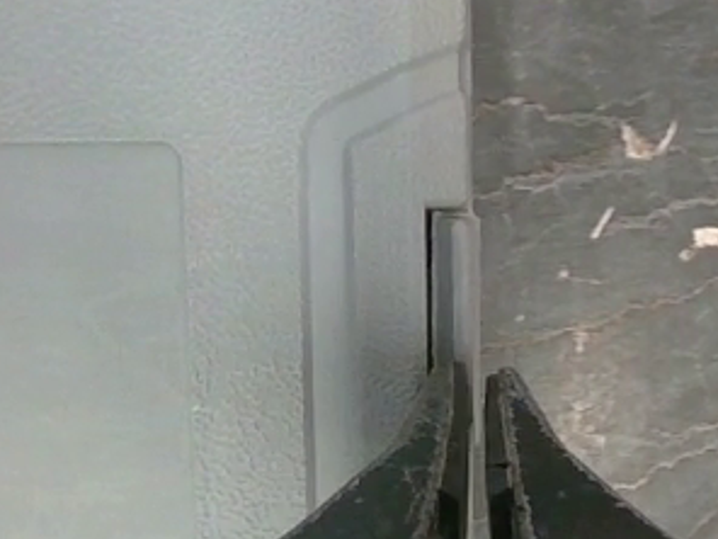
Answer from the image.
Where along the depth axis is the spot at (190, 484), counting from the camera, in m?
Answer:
Depth: 0.151m.
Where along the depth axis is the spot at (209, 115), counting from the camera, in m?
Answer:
Depth: 0.145m.
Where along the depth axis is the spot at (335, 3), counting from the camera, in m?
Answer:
Depth: 0.143m.
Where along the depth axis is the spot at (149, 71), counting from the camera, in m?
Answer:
Depth: 0.145m.
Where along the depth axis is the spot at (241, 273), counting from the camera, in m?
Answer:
Depth: 0.147m.
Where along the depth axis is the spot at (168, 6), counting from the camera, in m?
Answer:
Depth: 0.144m.
